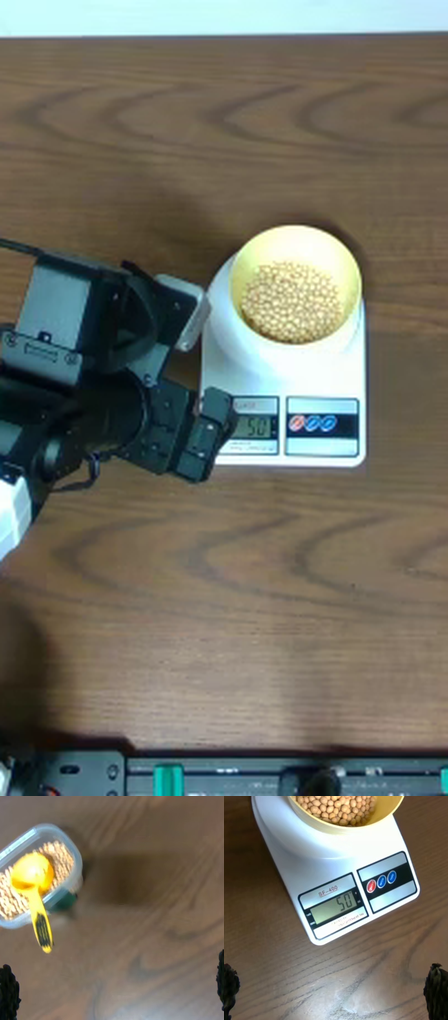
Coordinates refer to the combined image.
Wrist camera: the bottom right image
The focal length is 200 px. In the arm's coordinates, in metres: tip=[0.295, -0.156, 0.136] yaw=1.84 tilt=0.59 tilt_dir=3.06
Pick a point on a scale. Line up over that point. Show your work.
Scale: at (345, 889)
Where the gripper would land: (305, 948)
Offset right in the picture ≈ 0.041 m
Offset up in the picture ≈ 0.067 m
Picture right, in the arm's axes = (cos(yaw), sin(yaw)) = (cos(1.84), sin(1.84)) = (-0.266, 0.964)
Picture up, in the arm's axes = (-sin(yaw), cos(yaw)) = (-0.964, -0.266)
Move = offset right × picture right + offset up × picture up = 0.041 × (-0.266, 0.964) + 0.067 × (-0.964, -0.266) = (-0.075, 0.022) m
New position = tip + move = (0.295, -0.156) + (-0.075, 0.022) = (0.220, -0.134) m
Length of the move = √((-0.075)² + 0.022²) = 0.078 m
Lined up to begin with (within 0.02 m)? 0.078 ≥ 0.02, so no
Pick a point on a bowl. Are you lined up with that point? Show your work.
Bowl: at (347, 811)
Where the gripper would land: (305, 948)
Offset right in the picture ≈ 0.032 m
Offset up in the picture ≈ 0.138 m
Picture right, in the arm's axes = (cos(yaw), sin(yaw)) = (cos(1.84), sin(1.84)) = (-0.266, 0.964)
Picture up, in the arm's axes = (-sin(yaw), cos(yaw)) = (-0.964, -0.266)
Move = offset right × picture right + offset up × picture up = 0.032 × (-0.266, 0.964) + 0.138 × (-0.964, -0.266) = (-0.142, -0.006) m
New position = tip + move = (0.295, -0.156) + (-0.142, -0.006) = (0.153, -0.162) m
Length of the move = √((-0.142)² + (-0.006)²) = 0.142 m
Lined up (within 0.02 m)? 0.142 ≥ 0.02, so no
